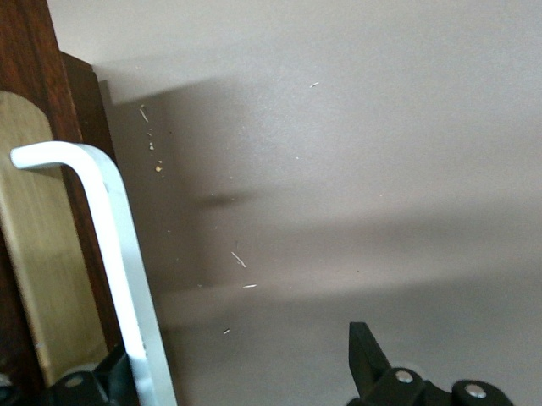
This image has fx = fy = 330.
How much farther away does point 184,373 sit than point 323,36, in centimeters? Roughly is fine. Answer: 6cm
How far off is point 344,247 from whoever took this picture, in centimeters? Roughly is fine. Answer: 26cm
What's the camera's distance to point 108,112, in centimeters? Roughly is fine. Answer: 27cm
